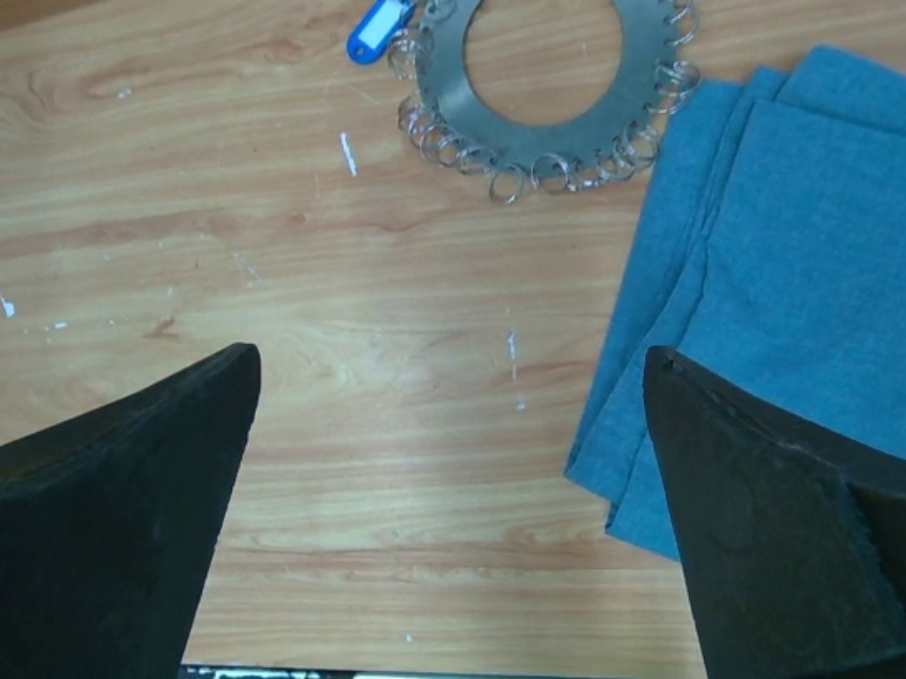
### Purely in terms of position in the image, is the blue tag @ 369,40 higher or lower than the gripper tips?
higher

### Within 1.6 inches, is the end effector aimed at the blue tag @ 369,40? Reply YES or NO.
NO

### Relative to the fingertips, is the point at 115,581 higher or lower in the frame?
lower

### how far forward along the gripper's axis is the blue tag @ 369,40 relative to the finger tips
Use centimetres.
~25.5 centimetres

